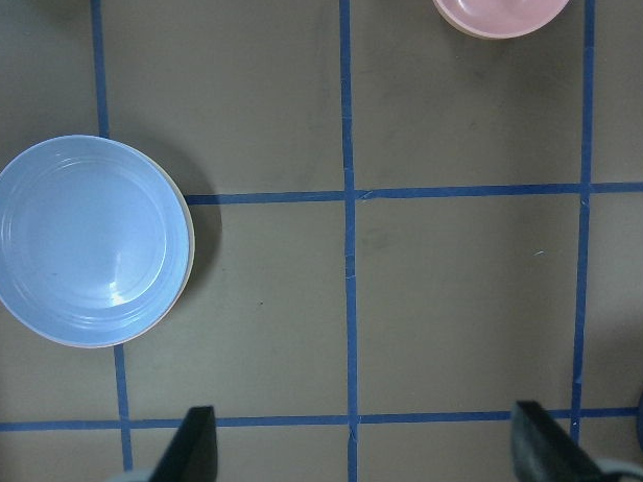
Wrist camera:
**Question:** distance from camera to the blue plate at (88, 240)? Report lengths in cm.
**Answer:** 49.8 centimetres

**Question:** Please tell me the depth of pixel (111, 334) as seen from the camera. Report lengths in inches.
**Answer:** 19.5 inches

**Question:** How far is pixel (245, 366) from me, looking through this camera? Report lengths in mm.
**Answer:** 517 millimetres

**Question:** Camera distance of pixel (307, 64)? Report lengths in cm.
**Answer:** 47.8 centimetres

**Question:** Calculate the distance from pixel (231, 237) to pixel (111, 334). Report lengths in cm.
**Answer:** 15.6 centimetres

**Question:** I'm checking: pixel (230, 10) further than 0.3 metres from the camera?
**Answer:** Yes

